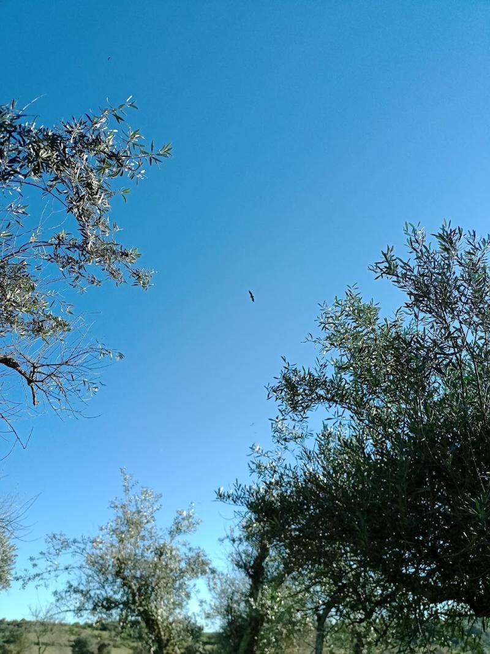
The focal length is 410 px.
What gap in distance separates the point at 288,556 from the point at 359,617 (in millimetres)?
1430

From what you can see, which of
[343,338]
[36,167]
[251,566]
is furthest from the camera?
[251,566]

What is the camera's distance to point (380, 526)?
4555 mm

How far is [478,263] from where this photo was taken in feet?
17.6

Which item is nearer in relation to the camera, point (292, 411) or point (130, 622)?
point (292, 411)

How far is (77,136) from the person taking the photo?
4094 millimetres

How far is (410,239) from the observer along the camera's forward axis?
5.65 m

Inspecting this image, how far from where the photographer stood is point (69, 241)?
5133 millimetres

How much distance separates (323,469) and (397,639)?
85.6 inches

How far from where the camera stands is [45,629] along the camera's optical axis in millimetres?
26172

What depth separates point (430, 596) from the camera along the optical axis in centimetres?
450

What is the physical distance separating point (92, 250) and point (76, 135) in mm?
1440

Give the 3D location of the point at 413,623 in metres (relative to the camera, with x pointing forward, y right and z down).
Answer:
(4.78, 1.94, 3.42)

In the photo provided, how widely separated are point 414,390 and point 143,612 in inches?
782

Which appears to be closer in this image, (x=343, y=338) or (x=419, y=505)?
(x=419, y=505)

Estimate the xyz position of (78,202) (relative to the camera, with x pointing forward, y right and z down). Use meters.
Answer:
(4.54, -1.83, -1.36)

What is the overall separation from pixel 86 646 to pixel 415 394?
32.3 m

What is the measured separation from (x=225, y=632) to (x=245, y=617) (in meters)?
1.64

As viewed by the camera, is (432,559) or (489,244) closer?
(432,559)

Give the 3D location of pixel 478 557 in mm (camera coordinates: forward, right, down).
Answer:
(4191, 2365, 2331)

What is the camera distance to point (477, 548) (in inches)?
166

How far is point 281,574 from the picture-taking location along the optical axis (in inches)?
264

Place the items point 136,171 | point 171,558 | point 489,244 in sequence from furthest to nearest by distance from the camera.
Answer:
1. point 171,558
2. point 489,244
3. point 136,171
